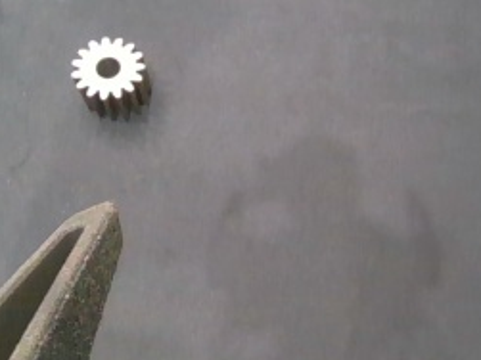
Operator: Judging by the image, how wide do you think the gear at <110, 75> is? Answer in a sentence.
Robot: The width across the gear at <110, 75> works out to 1.6 inches.
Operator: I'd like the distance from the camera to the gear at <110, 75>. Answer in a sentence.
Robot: The gear at <110, 75> has a depth from the camera of 14.7 inches.
